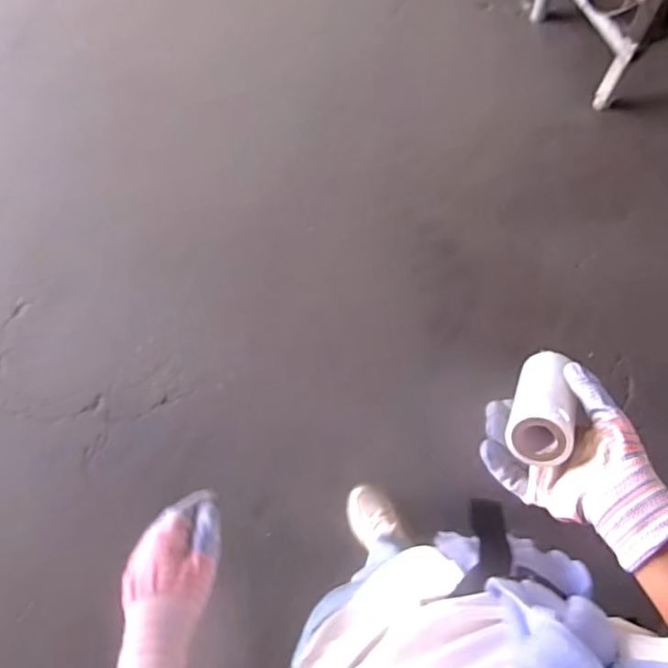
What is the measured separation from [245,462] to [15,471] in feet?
1.752

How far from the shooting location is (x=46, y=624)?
1308 millimetres

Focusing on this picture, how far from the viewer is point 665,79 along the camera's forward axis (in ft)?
5.003

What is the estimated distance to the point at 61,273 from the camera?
1.544 m

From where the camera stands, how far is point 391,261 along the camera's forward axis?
151.5 centimetres

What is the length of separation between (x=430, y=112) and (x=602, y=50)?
0.490 meters

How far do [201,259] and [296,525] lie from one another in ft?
2.333

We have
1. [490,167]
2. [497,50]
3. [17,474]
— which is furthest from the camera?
[497,50]

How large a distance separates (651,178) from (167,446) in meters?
1.410

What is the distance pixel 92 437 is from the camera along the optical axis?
1.419 meters

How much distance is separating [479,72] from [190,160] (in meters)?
0.857

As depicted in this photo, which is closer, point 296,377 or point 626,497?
point 626,497

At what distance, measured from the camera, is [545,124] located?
1.612 meters

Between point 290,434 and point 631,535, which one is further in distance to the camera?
point 290,434

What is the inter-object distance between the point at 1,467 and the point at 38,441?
9.7 cm

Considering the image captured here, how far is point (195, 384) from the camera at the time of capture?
4.802ft

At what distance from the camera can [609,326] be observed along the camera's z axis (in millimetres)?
1482

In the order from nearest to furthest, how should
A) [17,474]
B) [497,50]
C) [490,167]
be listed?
[17,474] → [490,167] → [497,50]

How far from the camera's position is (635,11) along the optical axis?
4.550 ft

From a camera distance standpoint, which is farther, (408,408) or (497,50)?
(497,50)

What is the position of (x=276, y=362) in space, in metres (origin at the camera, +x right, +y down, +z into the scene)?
(-0.147, 0.074, 1.518)

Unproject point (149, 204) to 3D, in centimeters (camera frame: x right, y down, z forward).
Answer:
(-49.3, -34.6, 158.1)

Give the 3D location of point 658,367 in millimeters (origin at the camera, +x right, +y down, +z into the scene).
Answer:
(769, 79, 1406)
